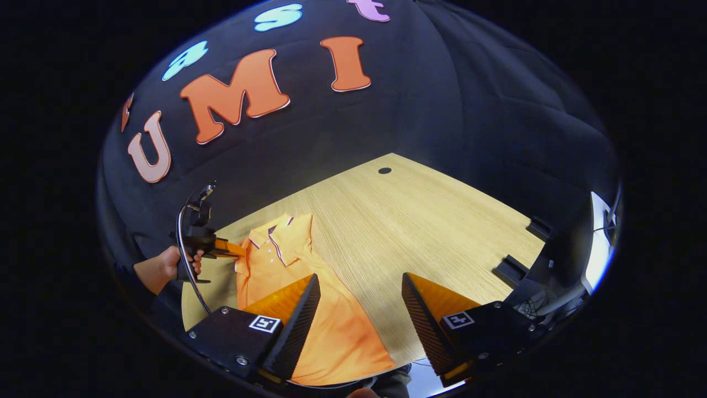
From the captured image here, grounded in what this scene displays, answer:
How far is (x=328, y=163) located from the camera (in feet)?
2.298

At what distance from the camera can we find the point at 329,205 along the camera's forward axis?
0.564 metres

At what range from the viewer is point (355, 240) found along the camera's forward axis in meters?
0.411

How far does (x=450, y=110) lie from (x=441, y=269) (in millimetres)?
644

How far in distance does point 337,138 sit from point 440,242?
55.1 centimetres

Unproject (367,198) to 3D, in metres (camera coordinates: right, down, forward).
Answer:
(0.041, -0.019, 0.549)

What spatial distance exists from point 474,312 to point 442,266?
0.265 metres

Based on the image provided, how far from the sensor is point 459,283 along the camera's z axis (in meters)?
0.249

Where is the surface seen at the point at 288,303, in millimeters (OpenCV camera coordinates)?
(-43, 74, 94)

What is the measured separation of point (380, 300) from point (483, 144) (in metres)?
0.686

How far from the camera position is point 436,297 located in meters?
0.094

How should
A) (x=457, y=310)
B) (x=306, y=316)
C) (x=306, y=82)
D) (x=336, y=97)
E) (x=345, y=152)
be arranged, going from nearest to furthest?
(x=457, y=310), (x=306, y=316), (x=306, y=82), (x=336, y=97), (x=345, y=152)

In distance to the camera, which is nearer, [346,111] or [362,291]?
[362,291]

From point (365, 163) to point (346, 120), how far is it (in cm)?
24.2

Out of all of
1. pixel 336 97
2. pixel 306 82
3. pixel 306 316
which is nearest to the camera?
pixel 306 316

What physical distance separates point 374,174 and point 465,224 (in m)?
0.403

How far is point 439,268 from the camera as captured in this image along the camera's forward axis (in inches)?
11.39

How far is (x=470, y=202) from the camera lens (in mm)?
405

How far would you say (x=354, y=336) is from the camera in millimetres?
214

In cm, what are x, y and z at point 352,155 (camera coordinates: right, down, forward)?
(-0.9, -23.1, 71.8)

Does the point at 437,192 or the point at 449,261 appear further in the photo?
the point at 437,192

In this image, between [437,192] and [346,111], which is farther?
[346,111]

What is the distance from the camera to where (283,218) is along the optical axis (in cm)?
55.7
